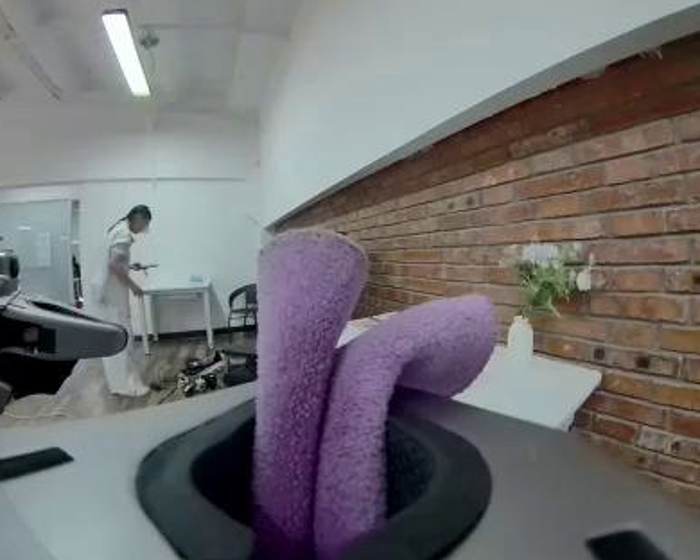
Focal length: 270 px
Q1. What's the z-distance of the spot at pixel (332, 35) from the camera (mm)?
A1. around 1170 mm

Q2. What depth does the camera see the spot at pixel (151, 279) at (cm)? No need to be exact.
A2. around 295 cm

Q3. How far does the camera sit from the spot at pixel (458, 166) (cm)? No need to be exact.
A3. around 85 cm

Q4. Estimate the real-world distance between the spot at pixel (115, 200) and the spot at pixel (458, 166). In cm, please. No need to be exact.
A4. around 392 cm

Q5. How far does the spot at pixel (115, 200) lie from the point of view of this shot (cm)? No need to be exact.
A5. around 267 cm

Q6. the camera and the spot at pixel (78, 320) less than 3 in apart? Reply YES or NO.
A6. NO

